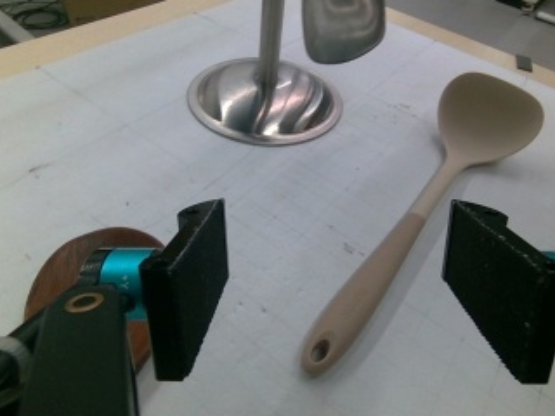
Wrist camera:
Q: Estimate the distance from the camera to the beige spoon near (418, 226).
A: I'd estimate 25.5 centimeters.
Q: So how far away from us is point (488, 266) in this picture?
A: That's 8.1 centimeters.
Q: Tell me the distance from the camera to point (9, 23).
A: Roughly 152.2 centimeters from the viewpoint.
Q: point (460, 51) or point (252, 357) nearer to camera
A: Point (252, 357), by the look of it.
